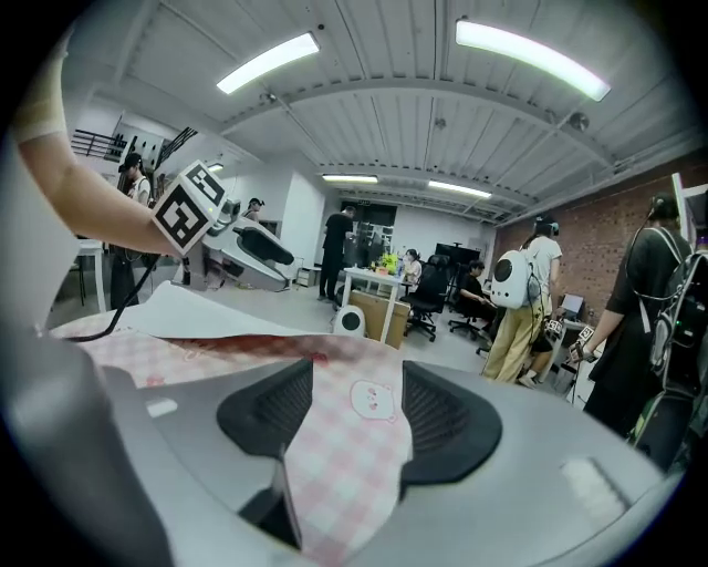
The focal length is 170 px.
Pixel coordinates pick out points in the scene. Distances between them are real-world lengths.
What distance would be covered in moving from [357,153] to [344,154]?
0.284 metres

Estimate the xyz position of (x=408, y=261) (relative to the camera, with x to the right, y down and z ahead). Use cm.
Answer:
(88.7, -27.7, 280.7)

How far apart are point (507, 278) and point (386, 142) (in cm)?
259.3

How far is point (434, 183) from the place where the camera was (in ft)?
8.393

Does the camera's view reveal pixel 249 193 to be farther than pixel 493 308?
Yes

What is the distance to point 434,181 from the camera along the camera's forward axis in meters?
2.518

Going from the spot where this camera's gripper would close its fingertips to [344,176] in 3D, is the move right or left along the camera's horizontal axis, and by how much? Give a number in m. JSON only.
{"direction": "left", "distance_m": 0.244}

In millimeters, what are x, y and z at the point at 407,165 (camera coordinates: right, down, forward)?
(957, -2151, 2764)

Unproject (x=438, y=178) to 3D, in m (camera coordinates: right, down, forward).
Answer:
(1.547, -1.893, 2.724)

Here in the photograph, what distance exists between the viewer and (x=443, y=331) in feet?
7.730

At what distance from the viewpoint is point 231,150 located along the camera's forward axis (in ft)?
8.524

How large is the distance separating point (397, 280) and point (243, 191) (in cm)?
398.7

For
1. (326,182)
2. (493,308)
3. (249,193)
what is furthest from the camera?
(326,182)

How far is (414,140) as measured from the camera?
2.004 m

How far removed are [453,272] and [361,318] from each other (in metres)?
1.545

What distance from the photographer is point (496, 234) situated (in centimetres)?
370.4

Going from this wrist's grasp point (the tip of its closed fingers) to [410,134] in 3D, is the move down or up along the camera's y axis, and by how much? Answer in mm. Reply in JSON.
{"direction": "up", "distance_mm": 2126}

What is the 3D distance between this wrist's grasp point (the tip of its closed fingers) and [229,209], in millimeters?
234

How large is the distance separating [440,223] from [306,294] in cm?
388.0

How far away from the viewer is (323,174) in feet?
9.887

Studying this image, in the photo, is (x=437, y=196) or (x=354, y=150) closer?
(x=354, y=150)

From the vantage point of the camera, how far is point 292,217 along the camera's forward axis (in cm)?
311.7

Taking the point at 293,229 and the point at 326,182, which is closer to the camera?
the point at 293,229

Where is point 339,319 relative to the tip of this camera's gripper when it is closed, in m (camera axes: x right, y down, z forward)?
(-0.173, 0.350, 1.466)

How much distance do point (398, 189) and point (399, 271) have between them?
9.495 ft

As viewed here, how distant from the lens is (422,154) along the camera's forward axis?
2304mm

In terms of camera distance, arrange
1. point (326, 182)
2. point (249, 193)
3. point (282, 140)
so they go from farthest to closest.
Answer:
1. point (326, 182)
2. point (249, 193)
3. point (282, 140)
